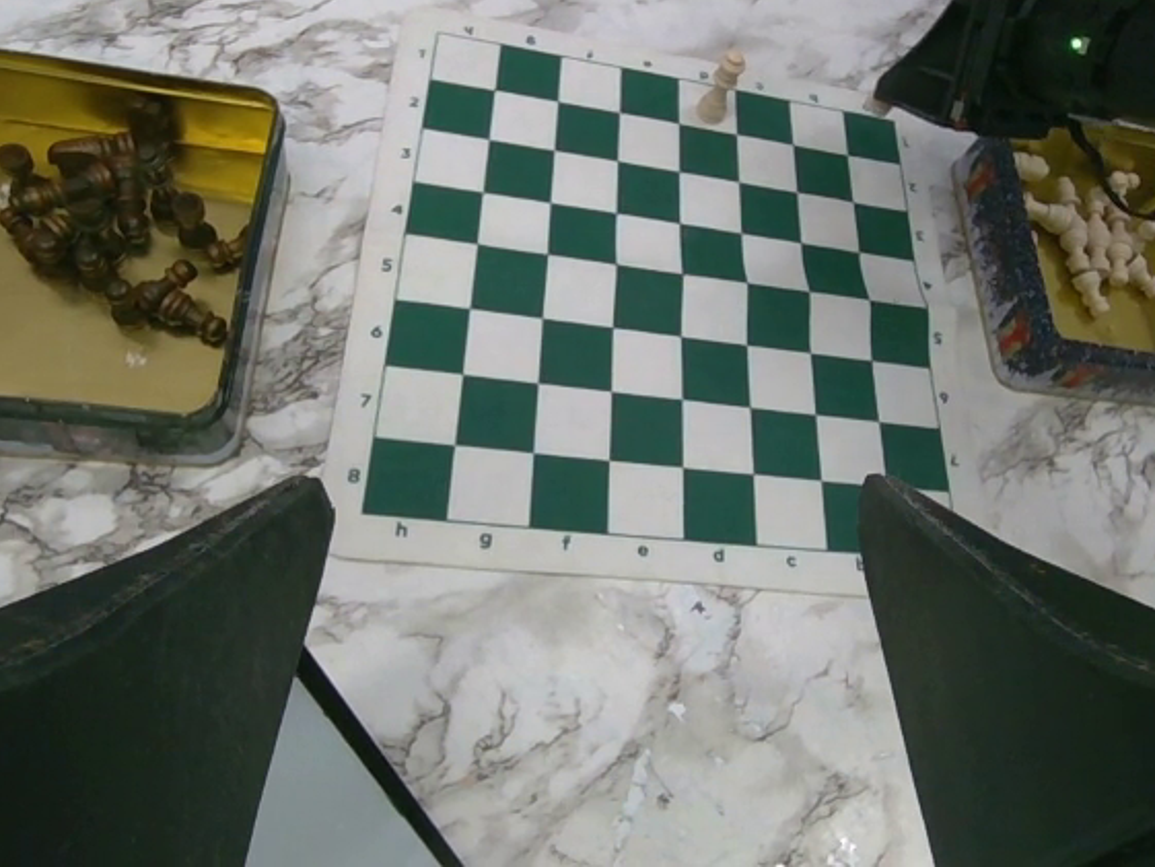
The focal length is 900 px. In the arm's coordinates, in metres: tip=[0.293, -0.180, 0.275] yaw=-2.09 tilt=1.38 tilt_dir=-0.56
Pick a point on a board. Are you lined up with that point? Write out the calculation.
Board: pixel (647, 363)
Where the gripper would land if lowered straight down: (464, 724)
Gap right in the image ≈ 0.078 m
Gap up in the image ≈ 0.178 m
Image right, in the arm's axes = (cos(yaw), sin(yaw)) = (cos(-2.09), sin(-2.09)) = (-0.496, -0.868)
Image up, in the arm's axes = (-sin(yaw), cos(yaw)) = (0.868, -0.496)
Move = gap right × image right + gap up × image up = 0.078 × (-0.496, -0.868) + 0.178 × (0.868, -0.496) = (0.116, -0.156) m
Goal = tip + move = (0.293, -0.180) + (0.116, -0.156) = (0.409, -0.336) m
Length of the move = √(0.116² + (-0.156)²) = 0.194 m
Lined up (within 0.02 m)? 0.194 ≥ 0.02, so no
